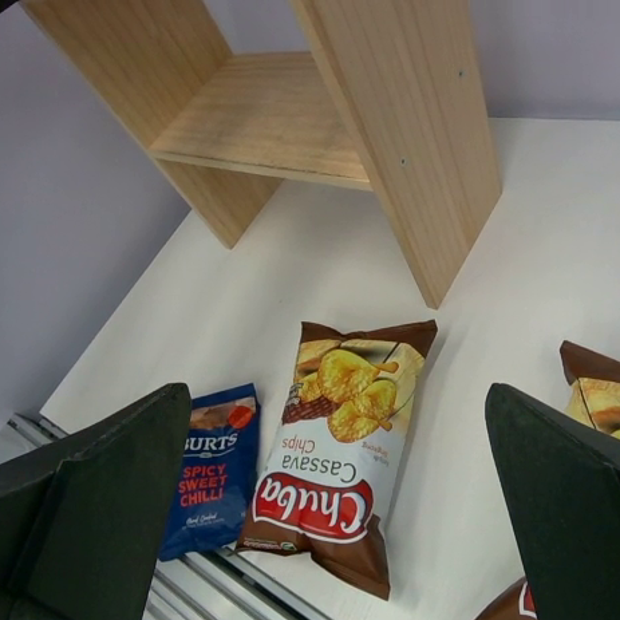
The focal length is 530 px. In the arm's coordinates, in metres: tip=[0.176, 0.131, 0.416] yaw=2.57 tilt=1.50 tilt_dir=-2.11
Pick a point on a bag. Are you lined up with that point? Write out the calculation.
Bag: pixel (326, 485)
Where the gripper would land if lowered straight down: (509, 590)
Offset right in the image ≈ -0.149 m
Offset up in the image ≈ 0.097 m
Image right, in the arm's axes = (cos(yaw), sin(yaw)) = (cos(2.57), sin(2.57)) = (-0.841, 0.541)
Image up, in the arm's axes = (-sin(yaw), cos(yaw)) = (-0.541, -0.841)
Move = offset right · image right + offset up · image up = -0.149 · (-0.841, 0.541) + 0.097 · (-0.541, -0.841) = (0.073, -0.162) m
New position = tip + move = (0.176, 0.131) + (0.073, -0.162) = (0.249, -0.031) m
Distance to move = √(0.073² + (-0.162)²) = 0.178 m
Lined up (within 0.02 m)? 0.178 ≥ 0.02, so no
